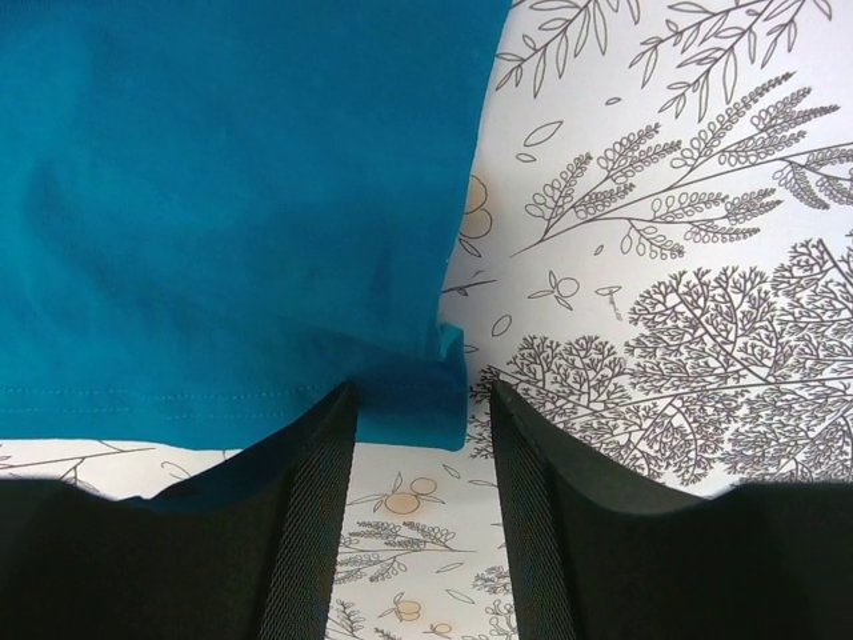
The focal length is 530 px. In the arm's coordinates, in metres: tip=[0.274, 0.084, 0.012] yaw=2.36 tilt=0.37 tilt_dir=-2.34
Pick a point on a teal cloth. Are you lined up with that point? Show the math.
Teal cloth: pixel (235, 174)
Spot straight below the gripper: (422, 393)
Error right in the picture ≈ -0.041 m
Error up in the picture ≈ 0.062 m
Picture right, in the arm's axes = (cos(yaw), sin(yaw)) = (cos(2.36), sin(2.36)) = (-0.710, 0.704)
Picture up, in the arm's axes = (-sin(yaw), cos(yaw)) = (-0.704, -0.710)
Move = error right × picture right + error up × picture up = -0.041 × (-0.710, 0.704) + 0.062 × (-0.704, -0.710) = (-0.015, -0.073) m
New position = tip + move = (0.274, 0.084) + (-0.015, -0.073) = (0.259, 0.011) m
Length of the move = √((-0.015)² + (-0.073)²) = 0.075 m
Lined up (within 0.02 m)? 0.075 ≥ 0.02, so no
